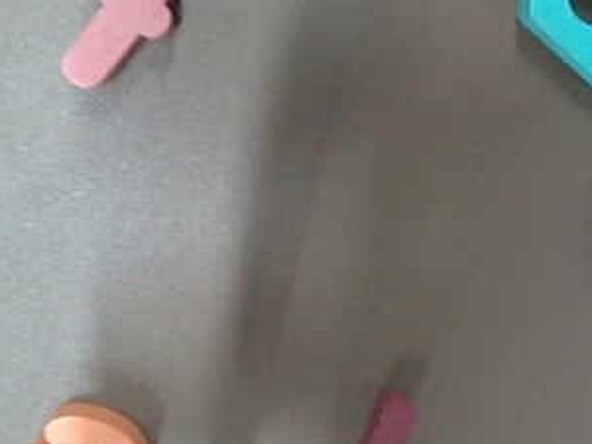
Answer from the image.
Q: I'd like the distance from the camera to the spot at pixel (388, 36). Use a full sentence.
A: The spot at pixel (388, 36) has a depth from the camera of 17.1 cm.
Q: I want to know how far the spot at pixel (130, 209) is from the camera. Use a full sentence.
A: From the lens, the spot at pixel (130, 209) is about 17.4 cm away.
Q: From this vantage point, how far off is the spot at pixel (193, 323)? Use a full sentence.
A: From the lens, the spot at pixel (193, 323) is about 17.8 cm away.
